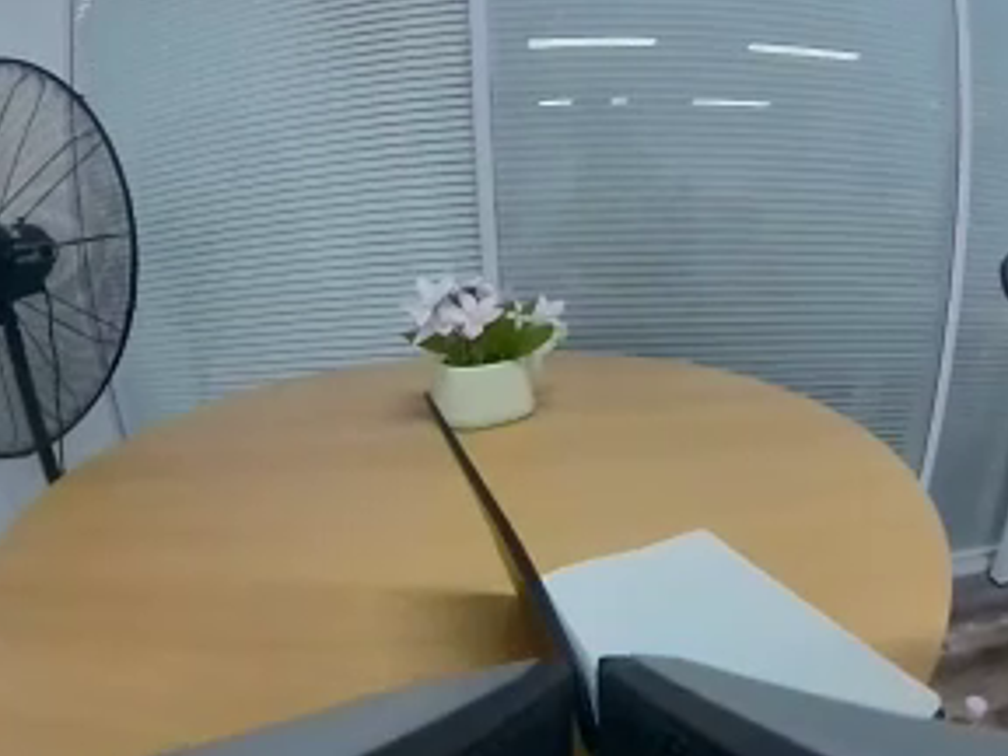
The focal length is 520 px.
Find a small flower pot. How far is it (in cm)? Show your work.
Pixel: (477, 397)
Endpoints: (435, 398), (533, 392)
Size in the image = √((533 - 435)² + (398 - 392)²) = 98 px
True size ≈ 12.2 cm
Depth = focal length · true size / size in the image = 520 · 12.2 / 98 = 64.7 cm
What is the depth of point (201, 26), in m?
0.895
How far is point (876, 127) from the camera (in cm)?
101.7
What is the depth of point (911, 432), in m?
1.246
